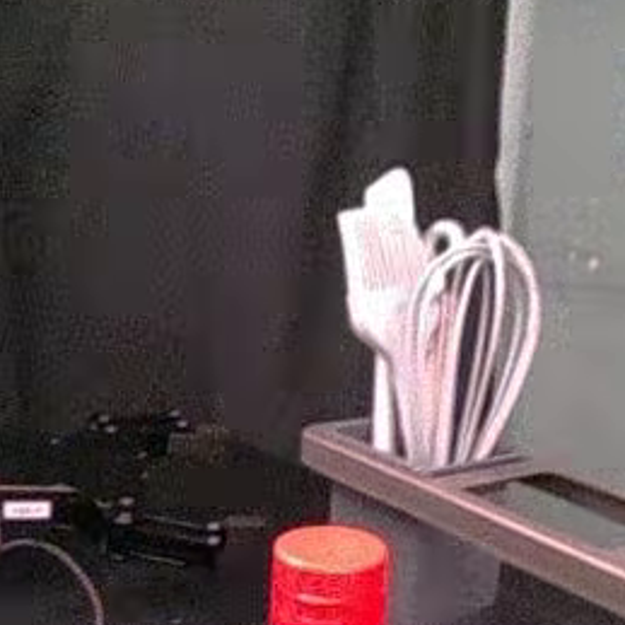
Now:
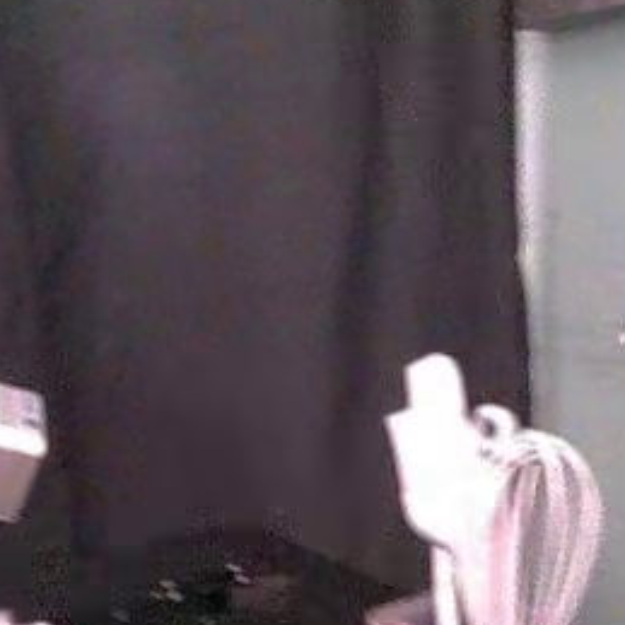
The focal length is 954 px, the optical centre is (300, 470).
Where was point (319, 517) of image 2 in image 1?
[272, 422]
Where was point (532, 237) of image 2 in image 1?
[511, 155]
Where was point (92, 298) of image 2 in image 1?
[57, 166]
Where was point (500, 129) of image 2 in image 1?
[487, 38]
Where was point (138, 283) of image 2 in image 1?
[105, 157]
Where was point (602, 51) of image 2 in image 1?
out of view
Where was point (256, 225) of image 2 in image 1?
[231, 111]
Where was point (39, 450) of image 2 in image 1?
out of view
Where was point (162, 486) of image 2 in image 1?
[115, 372]
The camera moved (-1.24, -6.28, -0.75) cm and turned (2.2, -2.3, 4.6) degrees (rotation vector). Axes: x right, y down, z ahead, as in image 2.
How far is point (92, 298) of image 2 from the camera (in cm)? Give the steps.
Match in image 1: (57, 166)
Lens distortion: small
Without the rotation = (57, 166) rotated by (-2.2, 2.3, -4.6) degrees = (78, 227)
Parallax in y = 227 − 298 = -71 px
Pixels from centre = 227 − 470 = -243 px
Depth = (focal length × move down − pixels from centre × move ahead) / parallax = (954 × (-6.28) − (-243) × (-0.75)) / (-71) = (-5991.12 − 182.25) / (-71) = -6173.37 / (-71) = 86.9 cm
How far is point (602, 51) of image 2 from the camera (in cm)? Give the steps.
Match in image 1: out of view, so can't triangulate
Depth ≈ 87.2 cm
